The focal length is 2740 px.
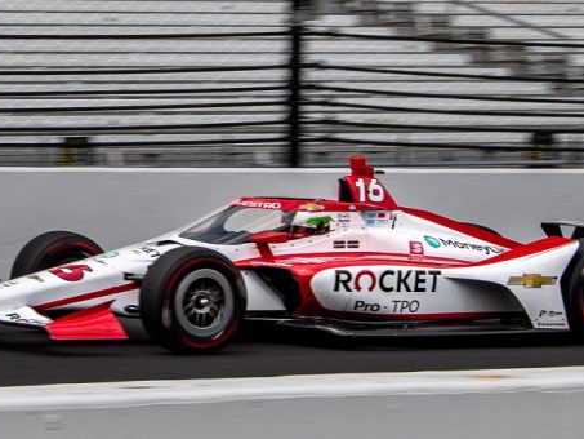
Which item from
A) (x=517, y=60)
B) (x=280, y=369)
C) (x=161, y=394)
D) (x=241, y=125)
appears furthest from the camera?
(x=517, y=60)

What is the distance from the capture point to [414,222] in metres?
15.5

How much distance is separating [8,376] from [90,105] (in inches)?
284

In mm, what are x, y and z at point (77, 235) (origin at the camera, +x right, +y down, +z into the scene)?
(-1220, 92, 15631)

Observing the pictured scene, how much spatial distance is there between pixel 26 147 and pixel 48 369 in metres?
5.86

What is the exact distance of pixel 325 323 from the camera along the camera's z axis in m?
14.5

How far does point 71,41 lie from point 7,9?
3.56ft

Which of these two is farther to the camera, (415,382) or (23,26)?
(23,26)

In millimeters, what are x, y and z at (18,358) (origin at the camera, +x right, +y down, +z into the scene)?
(-1292, 655, 12959)

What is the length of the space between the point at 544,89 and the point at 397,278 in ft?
21.1

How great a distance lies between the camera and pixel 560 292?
15048 mm

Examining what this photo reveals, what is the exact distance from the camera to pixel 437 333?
1441 cm

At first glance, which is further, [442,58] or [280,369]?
[442,58]

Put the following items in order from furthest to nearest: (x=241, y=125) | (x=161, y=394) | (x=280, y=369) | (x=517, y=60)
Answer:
(x=517, y=60), (x=241, y=125), (x=280, y=369), (x=161, y=394)

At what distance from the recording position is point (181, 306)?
13.4 m

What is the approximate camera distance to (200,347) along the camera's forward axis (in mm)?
13416

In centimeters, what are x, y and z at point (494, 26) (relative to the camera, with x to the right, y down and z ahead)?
(169, -161, 2291)

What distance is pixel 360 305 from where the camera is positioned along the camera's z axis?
14.5m

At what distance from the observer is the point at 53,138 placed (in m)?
18.5

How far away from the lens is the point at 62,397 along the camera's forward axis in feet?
22.1

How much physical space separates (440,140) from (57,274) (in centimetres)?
626

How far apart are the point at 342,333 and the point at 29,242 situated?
2.94 metres
